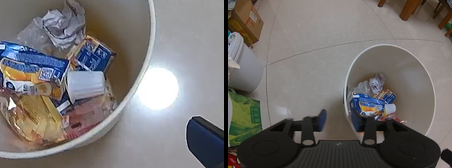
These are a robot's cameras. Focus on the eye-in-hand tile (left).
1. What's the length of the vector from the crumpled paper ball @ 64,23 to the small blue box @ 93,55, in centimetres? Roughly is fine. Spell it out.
Six centimetres.
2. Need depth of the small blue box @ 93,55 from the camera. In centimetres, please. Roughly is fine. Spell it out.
Thirty-nine centimetres.
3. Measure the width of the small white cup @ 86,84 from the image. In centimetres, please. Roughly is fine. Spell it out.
Five centimetres.
